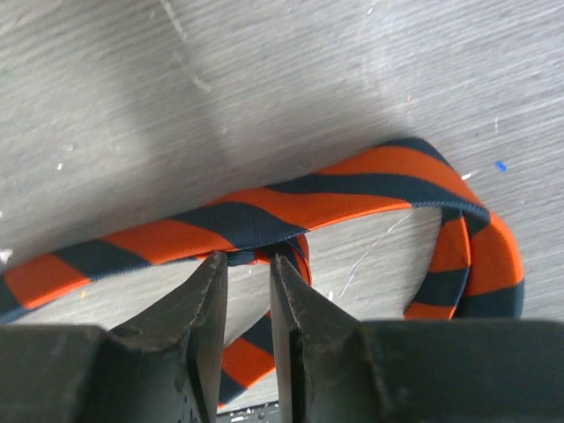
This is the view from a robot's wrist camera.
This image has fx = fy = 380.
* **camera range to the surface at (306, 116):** 17.0 centimetres
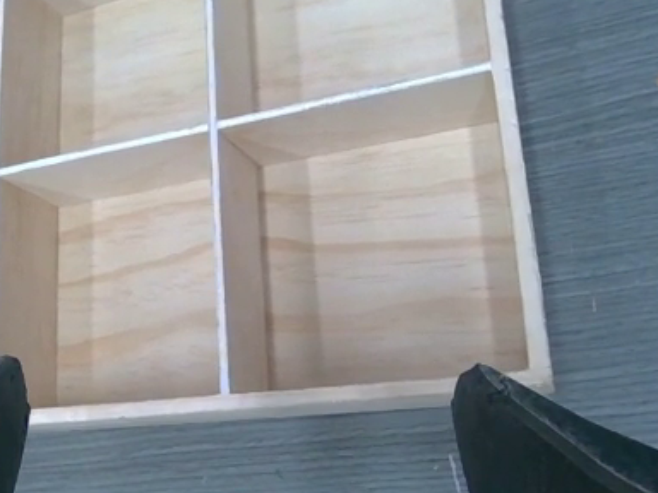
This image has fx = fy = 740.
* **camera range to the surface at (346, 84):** 33.6 centimetres
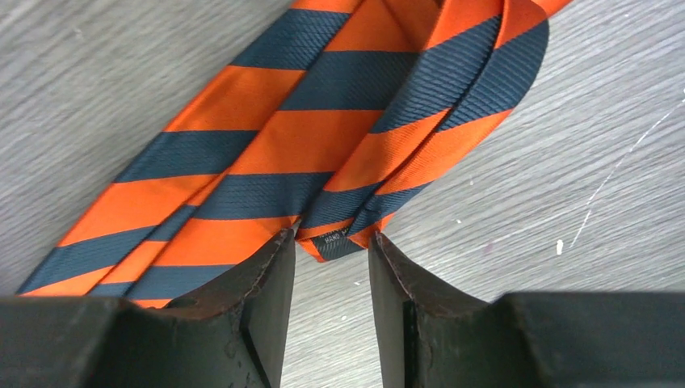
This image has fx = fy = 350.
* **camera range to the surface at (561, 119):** 13.8 centimetres
